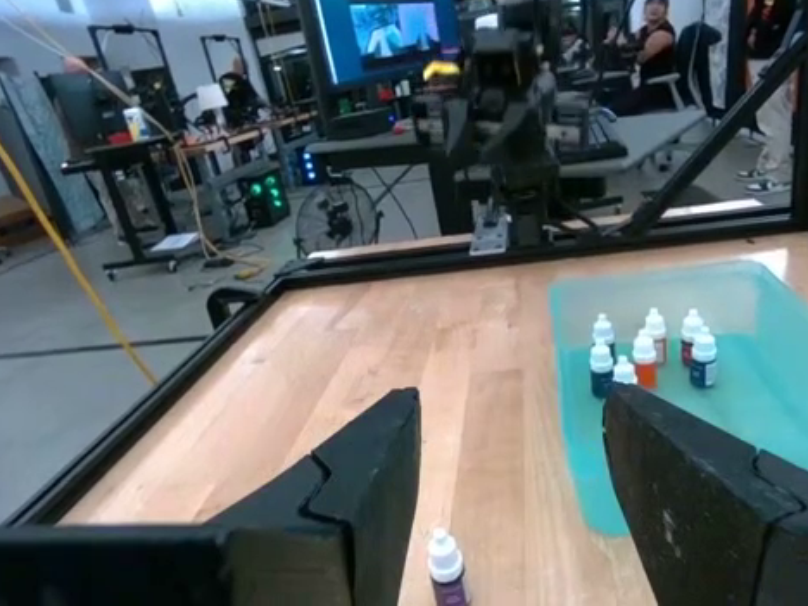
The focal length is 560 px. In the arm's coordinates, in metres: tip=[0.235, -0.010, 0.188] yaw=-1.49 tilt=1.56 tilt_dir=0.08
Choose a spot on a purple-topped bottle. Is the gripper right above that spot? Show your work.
Purple-topped bottle: pixel (446, 568)
Going straight down, the gripper lands: below the picture
Gap right in the picture ≈ -0.040 m
Gap up in the picture ≈ 0.119 m
Picture right, in the arm's axes = (cos(yaw), sin(yaw)) = (cos(-1.49), sin(-1.49)) = (0.081, -0.997)
Picture up, in the arm's axes = (-sin(yaw), cos(yaw)) = (0.997, 0.081)
Move = gap right × picture right + gap up × picture up = -0.040 × (0.081, -0.997) + 0.119 × (0.997, 0.081) = (0.115, 0.050) m
Goal = tip + move = (0.235, -0.010) + (0.115, 0.050) = (0.350, 0.040) m
Length of the move = √(0.115² + 0.050²) = 0.125 m
Lined up (within 0.02 m)? 0.125 ≥ 0.02, so no
